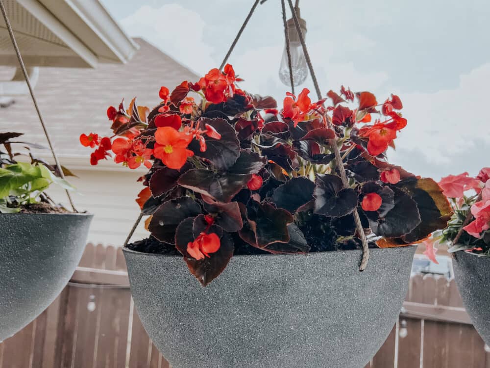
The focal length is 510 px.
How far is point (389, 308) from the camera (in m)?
0.484
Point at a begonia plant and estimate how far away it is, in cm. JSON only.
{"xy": [265, 173], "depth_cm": 49.9}
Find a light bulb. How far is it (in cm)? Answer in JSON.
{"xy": [294, 54], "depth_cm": 96.9}
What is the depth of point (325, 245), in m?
0.492
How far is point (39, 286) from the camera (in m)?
0.563
